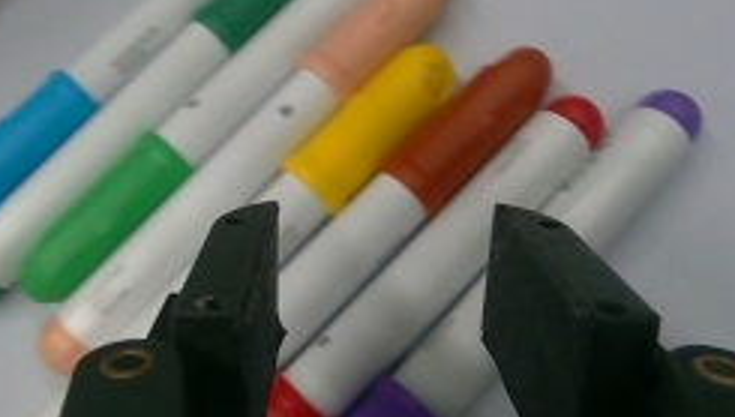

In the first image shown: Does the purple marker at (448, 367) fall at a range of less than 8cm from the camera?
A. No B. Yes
A
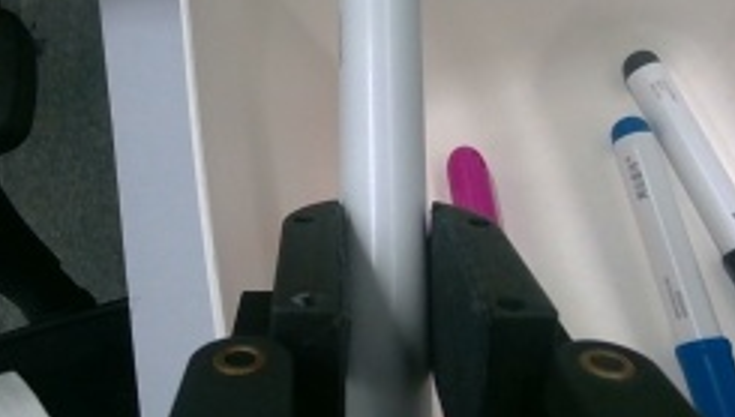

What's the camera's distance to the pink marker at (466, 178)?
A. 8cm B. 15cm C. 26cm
C
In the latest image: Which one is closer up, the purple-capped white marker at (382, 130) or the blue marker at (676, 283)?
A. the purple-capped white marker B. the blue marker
A
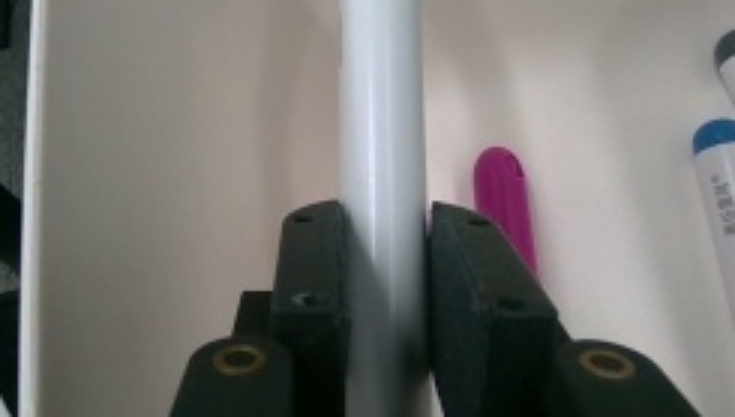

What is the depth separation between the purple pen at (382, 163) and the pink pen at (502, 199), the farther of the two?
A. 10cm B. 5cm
A
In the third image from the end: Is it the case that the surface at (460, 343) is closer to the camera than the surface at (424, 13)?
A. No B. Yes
B
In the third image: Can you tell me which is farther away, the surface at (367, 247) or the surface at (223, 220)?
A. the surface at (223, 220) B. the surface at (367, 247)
A
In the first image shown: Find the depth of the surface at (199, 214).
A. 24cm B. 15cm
B
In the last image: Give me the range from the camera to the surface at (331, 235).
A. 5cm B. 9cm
B
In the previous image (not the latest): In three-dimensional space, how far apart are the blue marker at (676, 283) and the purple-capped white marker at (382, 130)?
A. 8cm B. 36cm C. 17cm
C
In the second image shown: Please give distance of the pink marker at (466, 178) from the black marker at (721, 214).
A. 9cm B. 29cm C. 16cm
A
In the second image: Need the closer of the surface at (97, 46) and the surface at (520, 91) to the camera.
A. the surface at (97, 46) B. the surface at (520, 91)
B
